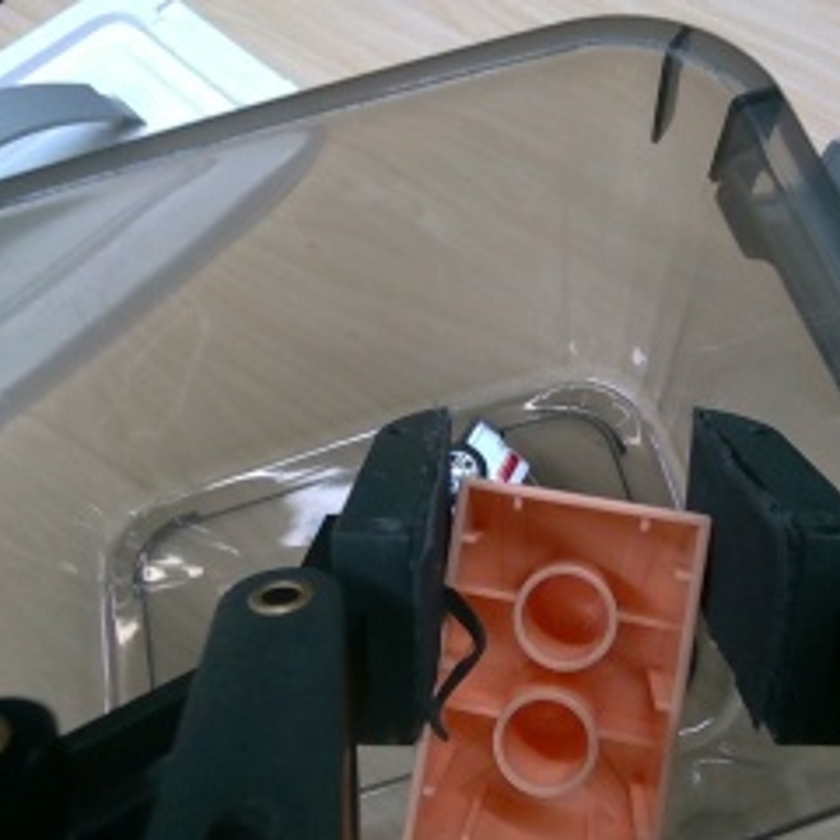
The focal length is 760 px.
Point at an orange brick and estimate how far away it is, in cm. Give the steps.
Position in the image: (561, 673)
Edges: (476, 663), (680, 695)
Span in pixels = √((680 - 476)² + (695 - 663)²) = 206 px
Physical span ≈ 2.5 cm
Distance from the camera = focal length · physical span / span in pixels = 760 · 2.5 / 206 = 9.2 cm
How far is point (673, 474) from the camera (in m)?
0.255
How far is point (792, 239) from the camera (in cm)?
14.9
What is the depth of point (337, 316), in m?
0.234
